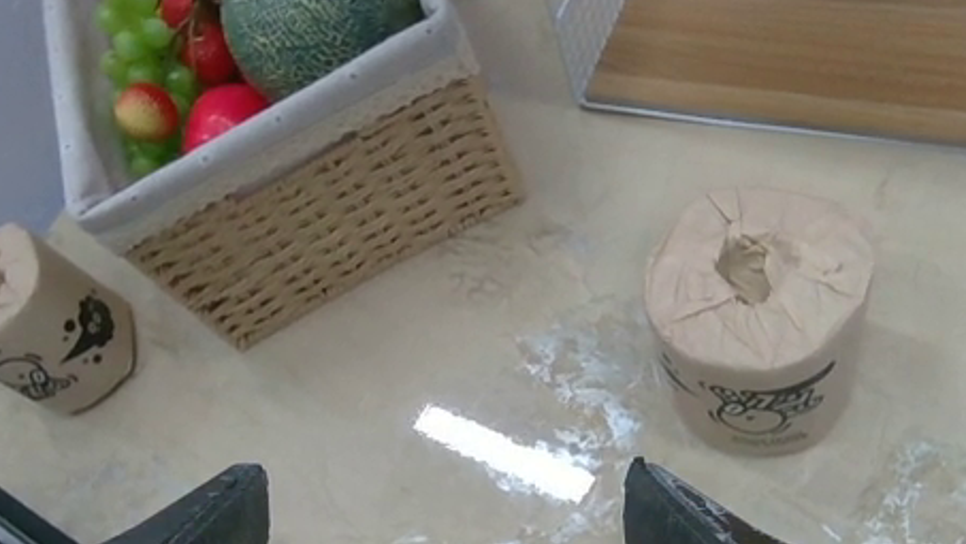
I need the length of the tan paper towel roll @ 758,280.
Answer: I'd put the tan paper towel roll @ 758,280 at 0.143 meters.
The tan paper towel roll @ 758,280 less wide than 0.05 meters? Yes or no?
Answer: no
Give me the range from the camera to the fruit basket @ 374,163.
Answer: Its depth is about 0.526 meters.
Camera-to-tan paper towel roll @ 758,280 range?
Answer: Roughly 0.401 meters from the viewpoint.
